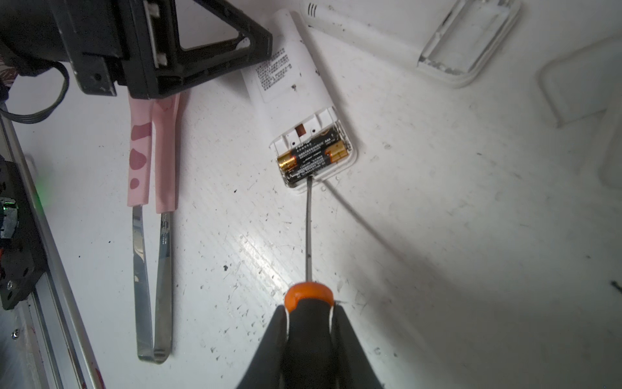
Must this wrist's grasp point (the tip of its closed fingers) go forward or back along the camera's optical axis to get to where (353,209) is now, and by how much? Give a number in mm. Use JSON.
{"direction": "forward", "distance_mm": 44}

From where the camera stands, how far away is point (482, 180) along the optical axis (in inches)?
4.58

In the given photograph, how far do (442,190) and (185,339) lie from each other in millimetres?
208

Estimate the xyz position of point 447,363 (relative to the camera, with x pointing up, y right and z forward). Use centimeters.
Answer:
(-8.2, 7.0, 11.1)

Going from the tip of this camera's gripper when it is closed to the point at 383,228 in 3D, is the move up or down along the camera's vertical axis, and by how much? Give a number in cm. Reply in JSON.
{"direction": "up", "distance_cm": 3.0}

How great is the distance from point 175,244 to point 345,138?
16.4cm

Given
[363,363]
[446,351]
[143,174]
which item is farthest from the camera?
[143,174]

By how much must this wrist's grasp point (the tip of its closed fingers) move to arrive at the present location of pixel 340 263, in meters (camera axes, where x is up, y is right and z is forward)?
(0.008, 0.020, 0.042)

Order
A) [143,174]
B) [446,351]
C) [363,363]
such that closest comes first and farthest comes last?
1. [363,363]
2. [446,351]
3. [143,174]

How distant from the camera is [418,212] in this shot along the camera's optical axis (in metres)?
0.12

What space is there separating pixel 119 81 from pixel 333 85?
0.418ft

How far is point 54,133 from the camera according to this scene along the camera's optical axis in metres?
0.29

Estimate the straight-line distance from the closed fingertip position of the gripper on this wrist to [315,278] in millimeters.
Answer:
47

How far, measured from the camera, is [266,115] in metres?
0.15

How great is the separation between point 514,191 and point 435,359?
9.1 cm

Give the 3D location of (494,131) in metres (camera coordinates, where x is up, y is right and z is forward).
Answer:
(0.030, 0.099, 0.118)

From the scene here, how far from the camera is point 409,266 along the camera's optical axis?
0.12 meters

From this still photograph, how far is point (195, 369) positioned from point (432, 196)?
20.0 centimetres

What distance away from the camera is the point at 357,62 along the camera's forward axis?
0.15 m

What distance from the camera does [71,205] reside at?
9.97 inches

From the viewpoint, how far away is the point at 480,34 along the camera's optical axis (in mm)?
119

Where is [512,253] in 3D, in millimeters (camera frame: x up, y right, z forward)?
(-29, 100, 108)

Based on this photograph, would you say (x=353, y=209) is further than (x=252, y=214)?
No

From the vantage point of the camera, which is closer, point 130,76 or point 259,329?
point 130,76

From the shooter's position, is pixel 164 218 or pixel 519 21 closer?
pixel 519 21

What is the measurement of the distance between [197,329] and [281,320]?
0.13 meters

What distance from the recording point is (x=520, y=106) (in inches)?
4.55
